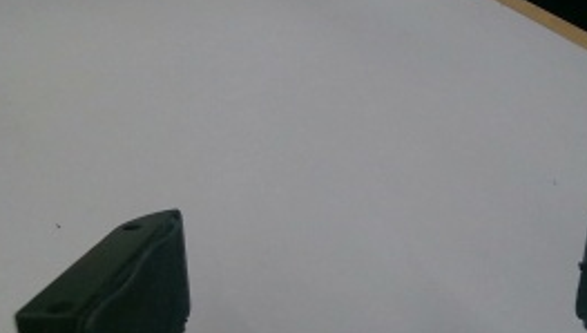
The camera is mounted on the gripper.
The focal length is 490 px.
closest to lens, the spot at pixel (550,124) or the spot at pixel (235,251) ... the spot at pixel (235,251)
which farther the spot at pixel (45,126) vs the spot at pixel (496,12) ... the spot at pixel (496,12)
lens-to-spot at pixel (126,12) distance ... 29.3 cm
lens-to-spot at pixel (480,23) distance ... 36.1 cm
